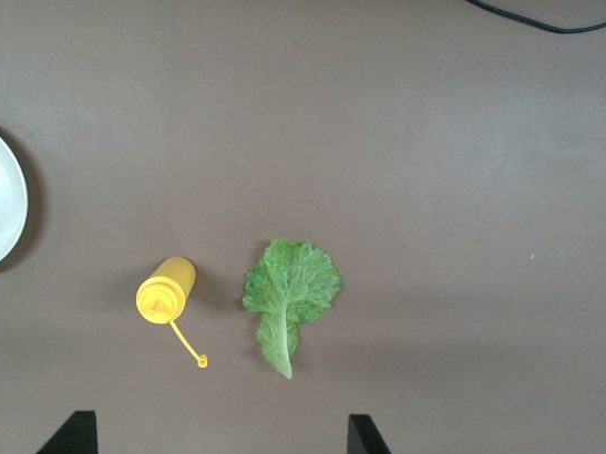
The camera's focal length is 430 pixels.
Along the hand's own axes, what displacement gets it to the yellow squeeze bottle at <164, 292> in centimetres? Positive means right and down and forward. -7.2, -0.7, 24.7
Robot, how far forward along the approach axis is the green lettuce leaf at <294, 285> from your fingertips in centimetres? 37.7
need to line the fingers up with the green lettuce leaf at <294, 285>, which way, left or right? right
